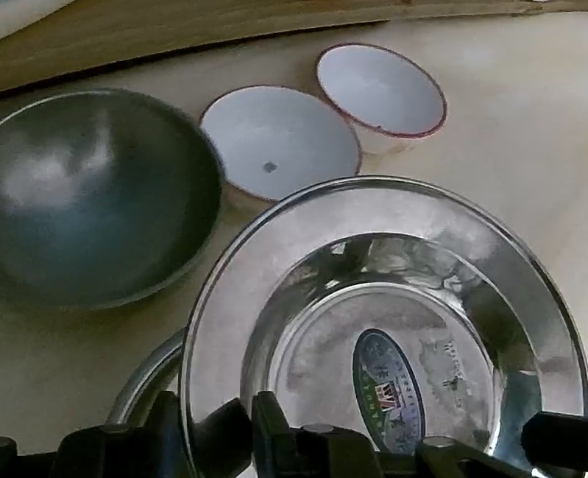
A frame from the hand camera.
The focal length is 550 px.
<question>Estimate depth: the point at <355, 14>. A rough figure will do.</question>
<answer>About 34 cm from the camera.</answer>
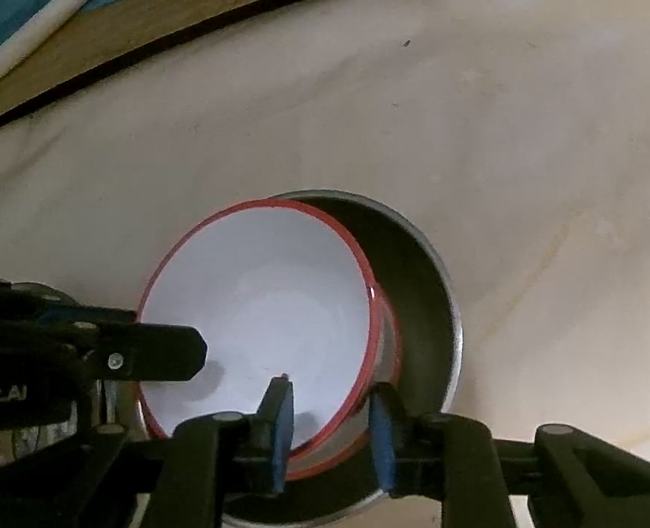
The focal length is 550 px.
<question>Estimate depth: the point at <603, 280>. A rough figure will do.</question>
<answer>About 18 cm from the camera.</answer>
